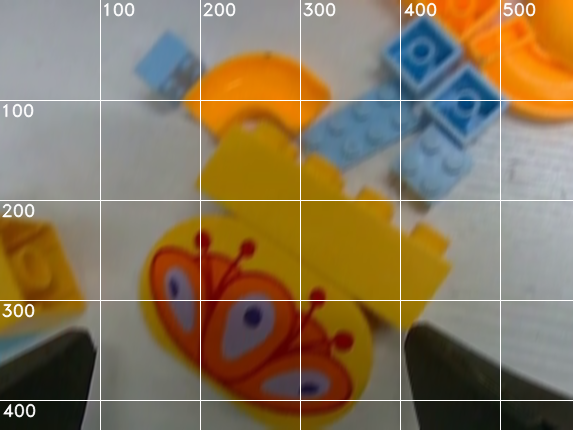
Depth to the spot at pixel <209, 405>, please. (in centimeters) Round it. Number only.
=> 17
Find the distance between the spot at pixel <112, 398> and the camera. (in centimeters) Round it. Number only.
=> 17
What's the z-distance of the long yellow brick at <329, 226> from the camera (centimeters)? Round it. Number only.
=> 14
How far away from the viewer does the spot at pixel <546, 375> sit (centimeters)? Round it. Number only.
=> 15
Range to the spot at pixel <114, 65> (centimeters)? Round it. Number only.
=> 18
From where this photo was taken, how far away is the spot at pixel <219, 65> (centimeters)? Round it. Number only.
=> 17
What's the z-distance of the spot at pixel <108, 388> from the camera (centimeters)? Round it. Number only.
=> 17
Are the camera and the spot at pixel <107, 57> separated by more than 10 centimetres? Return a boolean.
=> True
